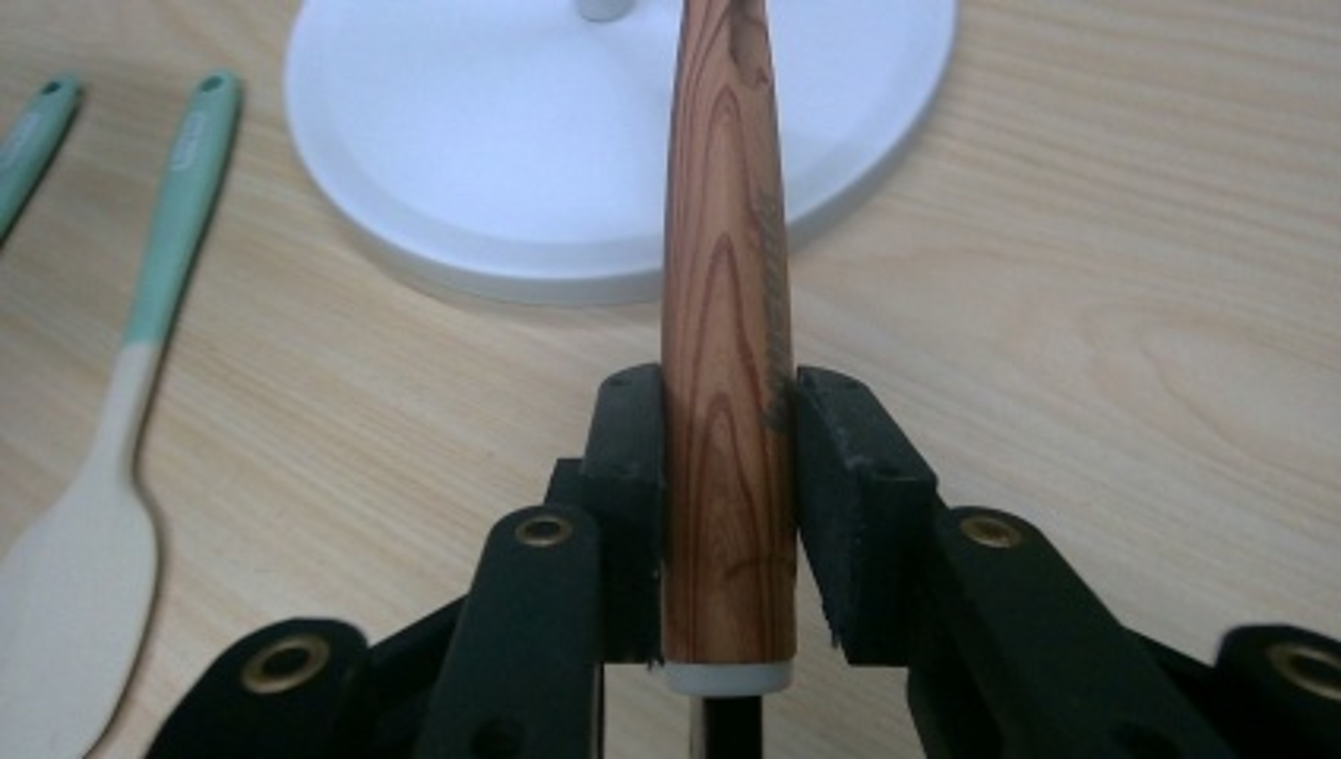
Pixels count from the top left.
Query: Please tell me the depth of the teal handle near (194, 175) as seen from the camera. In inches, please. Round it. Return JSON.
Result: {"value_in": 8}
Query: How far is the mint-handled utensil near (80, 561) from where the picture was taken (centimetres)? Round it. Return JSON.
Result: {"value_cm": 17}
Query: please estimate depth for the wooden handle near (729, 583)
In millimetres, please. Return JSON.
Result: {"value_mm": 82}
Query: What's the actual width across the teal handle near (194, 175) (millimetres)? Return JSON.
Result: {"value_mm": 15}
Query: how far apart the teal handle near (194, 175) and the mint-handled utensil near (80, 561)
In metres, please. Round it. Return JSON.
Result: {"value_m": 0.11}
